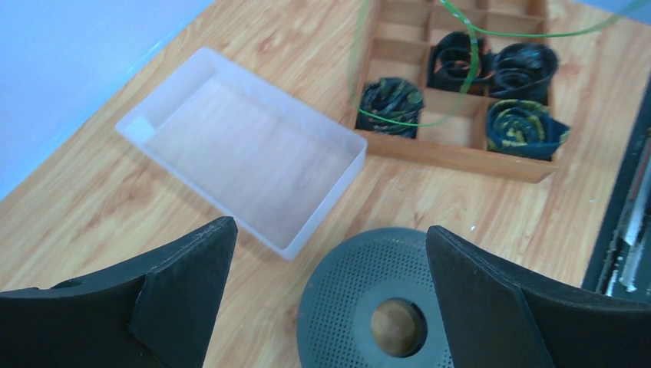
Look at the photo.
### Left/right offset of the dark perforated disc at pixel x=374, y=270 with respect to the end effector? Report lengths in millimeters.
Roughly 43 mm to the right for the dark perforated disc at pixel x=374, y=270.

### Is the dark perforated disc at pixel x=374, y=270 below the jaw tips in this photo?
Yes.

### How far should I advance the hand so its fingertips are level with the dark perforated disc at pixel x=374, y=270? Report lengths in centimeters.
7.3 cm.

